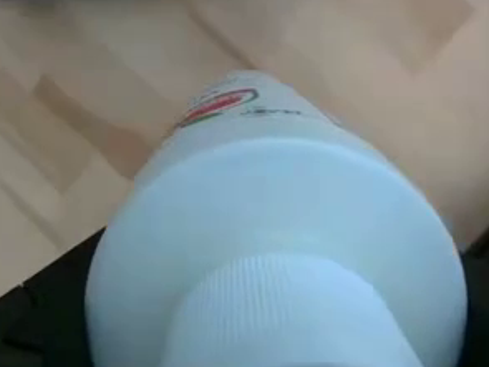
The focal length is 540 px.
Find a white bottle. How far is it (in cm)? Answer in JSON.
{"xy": [277, 298], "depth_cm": 6.3}
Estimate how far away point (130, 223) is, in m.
0.075
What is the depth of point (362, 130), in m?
0.270
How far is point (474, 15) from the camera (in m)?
0.261
